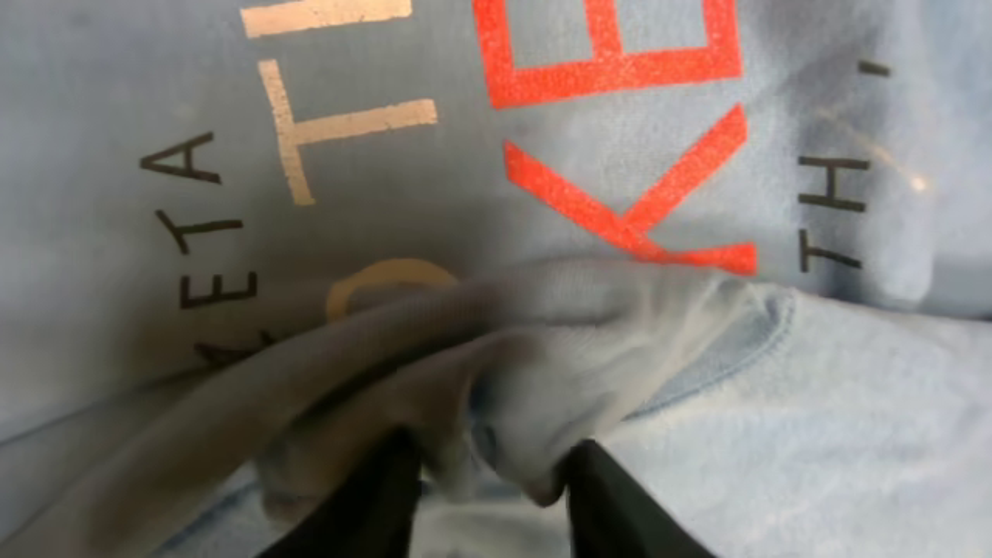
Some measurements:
The alignment correction needed for the shirt at 622,155 in the end effector's frame is 0.03 m to the right and 0.05 m up.
